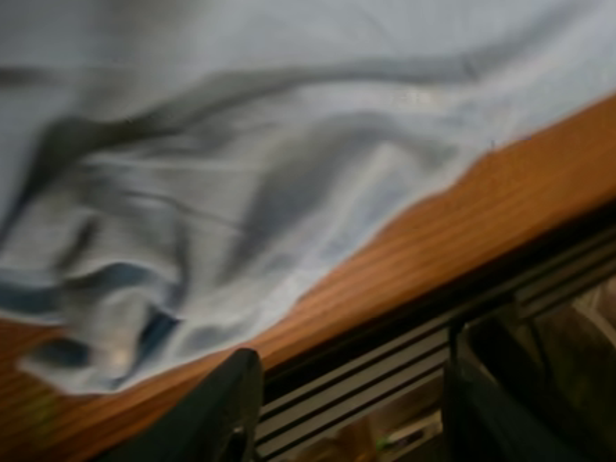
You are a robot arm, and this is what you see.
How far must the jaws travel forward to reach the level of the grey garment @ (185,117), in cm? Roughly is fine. 8cm
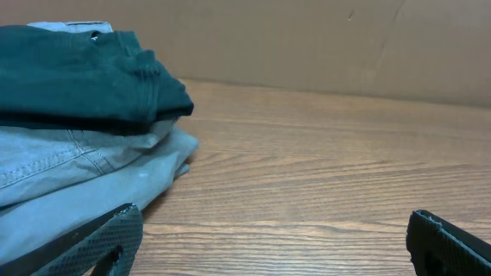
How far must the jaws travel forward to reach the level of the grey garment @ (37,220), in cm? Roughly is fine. 7cm
